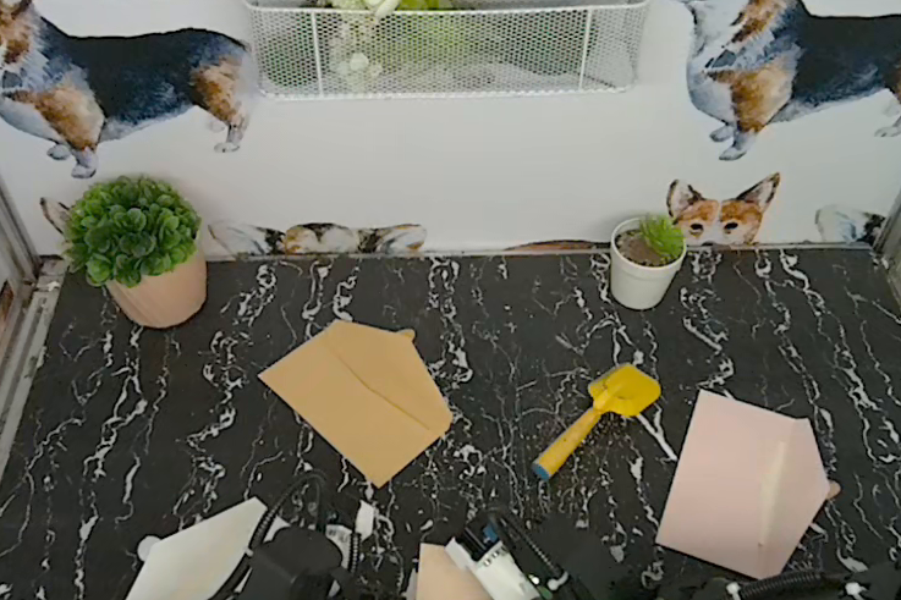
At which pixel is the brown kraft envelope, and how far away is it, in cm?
(371, 390), 109.1 cm
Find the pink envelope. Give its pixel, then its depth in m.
(752, 485), 1.008 m
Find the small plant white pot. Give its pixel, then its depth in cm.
(647, 247), 112.5 cm
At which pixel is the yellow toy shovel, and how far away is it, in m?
(626, 391), 1.089 m
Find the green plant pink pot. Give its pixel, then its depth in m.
(137, 241), 1.038 m
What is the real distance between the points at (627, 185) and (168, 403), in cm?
65.2
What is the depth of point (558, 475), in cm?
101.7
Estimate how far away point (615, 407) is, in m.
1.052
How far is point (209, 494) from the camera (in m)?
1.014
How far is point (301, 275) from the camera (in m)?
1.226
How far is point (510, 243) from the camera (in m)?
1.282
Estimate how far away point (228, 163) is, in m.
1.158
